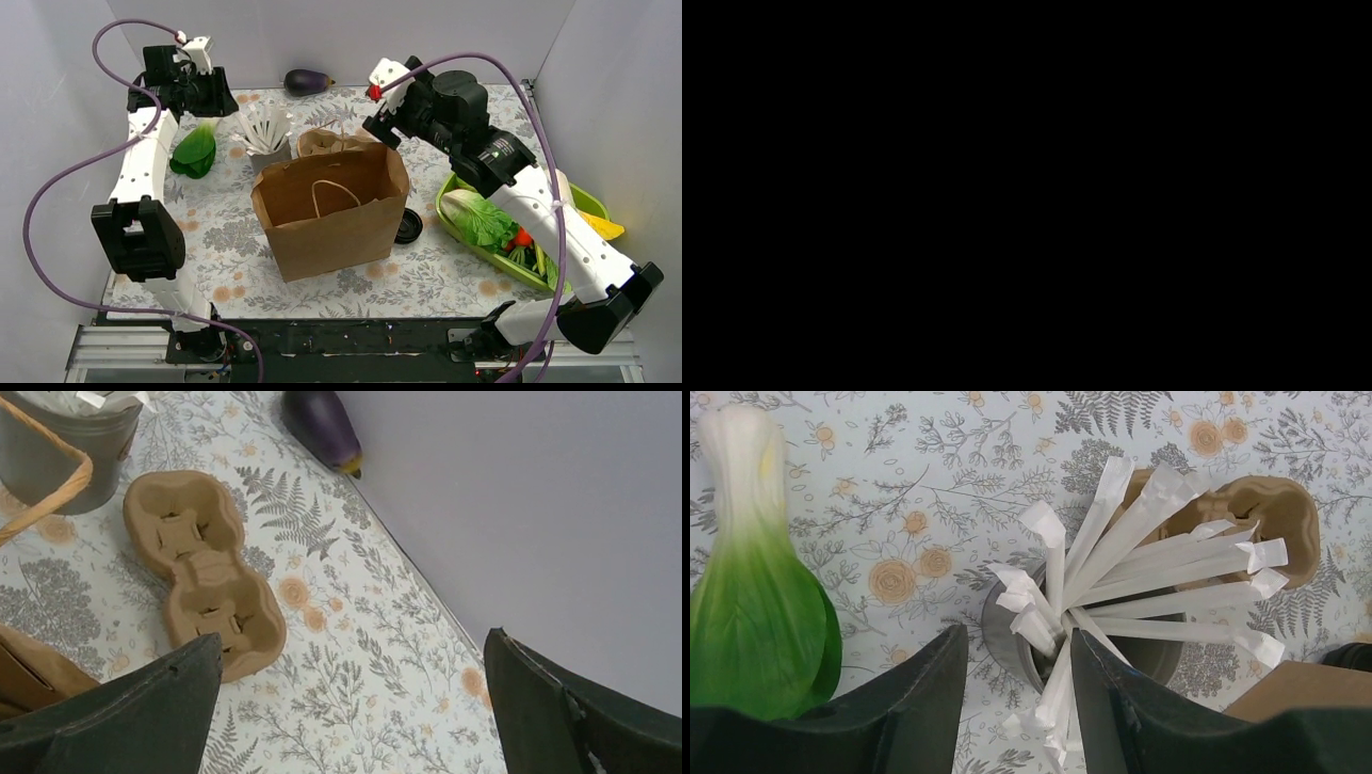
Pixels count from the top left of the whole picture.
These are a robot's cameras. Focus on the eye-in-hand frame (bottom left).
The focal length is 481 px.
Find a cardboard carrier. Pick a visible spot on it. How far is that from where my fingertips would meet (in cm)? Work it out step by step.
Where the fingertips would meet: at (353, 644), depth ≈ 14.9 cm
Cardboard carrier: at (205, 572), depth ≈ 45.2 cm
Forward = object depth − fingertip depth = 45.2 − 14.9 = 30.3 cm
Right of the fingertips ≈ -14.2 cm
Down from the fingertips ≈ -2.9 cm
Distance = √(forward² + right² + down²) = √(30.3² + (-14.2)² + (-2.9)²) = 33.6 cm
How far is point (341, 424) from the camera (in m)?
0.62
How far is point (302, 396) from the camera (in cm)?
60.9
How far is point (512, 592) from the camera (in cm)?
63.7
